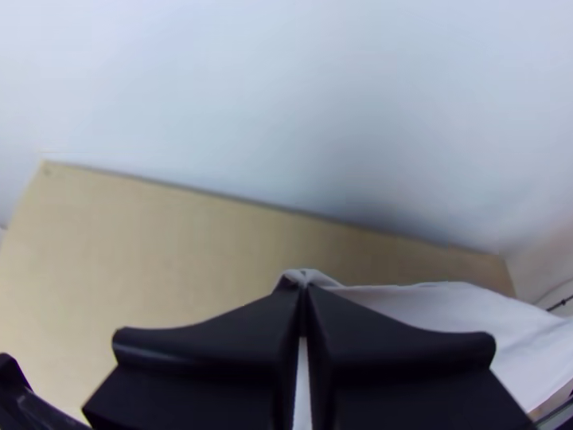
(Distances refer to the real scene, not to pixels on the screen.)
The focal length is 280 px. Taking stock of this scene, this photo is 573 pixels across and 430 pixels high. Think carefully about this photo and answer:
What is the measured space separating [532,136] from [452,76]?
0.826 ft

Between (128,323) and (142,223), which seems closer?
(128,323)

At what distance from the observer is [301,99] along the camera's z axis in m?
0.318

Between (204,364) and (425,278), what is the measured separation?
21.96 inches

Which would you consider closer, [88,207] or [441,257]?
[88,207]

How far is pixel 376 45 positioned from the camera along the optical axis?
0.256 metres

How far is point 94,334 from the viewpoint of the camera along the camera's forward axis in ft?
0.804

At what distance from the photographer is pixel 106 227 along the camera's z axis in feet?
1.074

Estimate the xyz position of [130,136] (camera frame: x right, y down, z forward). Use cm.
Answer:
(-22.6, -11.2, 33.8)

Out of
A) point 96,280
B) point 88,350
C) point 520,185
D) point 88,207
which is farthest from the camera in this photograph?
point 520,185

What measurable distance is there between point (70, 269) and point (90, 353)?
112mm

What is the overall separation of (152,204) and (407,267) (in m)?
0.468

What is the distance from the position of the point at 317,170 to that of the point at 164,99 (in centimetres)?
24.8

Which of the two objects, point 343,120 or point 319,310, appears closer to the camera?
point 319,310

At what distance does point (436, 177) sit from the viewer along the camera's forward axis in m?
0.439

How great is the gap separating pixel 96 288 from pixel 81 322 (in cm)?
5.1

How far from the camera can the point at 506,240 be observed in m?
0.679

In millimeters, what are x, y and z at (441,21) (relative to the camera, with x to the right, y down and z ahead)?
(172, -224, 218)

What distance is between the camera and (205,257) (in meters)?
0.365

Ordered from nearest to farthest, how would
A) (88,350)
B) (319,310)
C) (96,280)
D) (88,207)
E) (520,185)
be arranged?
(319,310), (88,350), (96,280), (88,207), (520,185)

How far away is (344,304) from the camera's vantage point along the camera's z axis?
2.89 inches

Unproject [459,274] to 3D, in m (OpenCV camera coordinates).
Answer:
(0.413, 0.143, 0.555)

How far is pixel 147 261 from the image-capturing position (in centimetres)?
32.8
